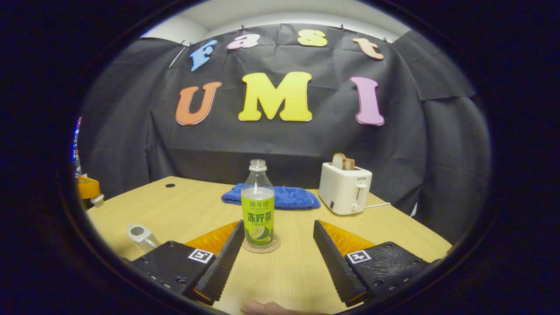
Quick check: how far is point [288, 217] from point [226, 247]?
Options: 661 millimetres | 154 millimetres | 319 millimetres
319 millimetres
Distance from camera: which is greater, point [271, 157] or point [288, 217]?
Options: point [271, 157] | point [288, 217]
point [271, 157]
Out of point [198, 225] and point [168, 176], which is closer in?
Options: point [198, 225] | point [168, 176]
point [198, 225]
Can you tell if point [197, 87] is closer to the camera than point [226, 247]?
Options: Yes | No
No
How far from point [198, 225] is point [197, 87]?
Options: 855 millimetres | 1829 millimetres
855 millimetres
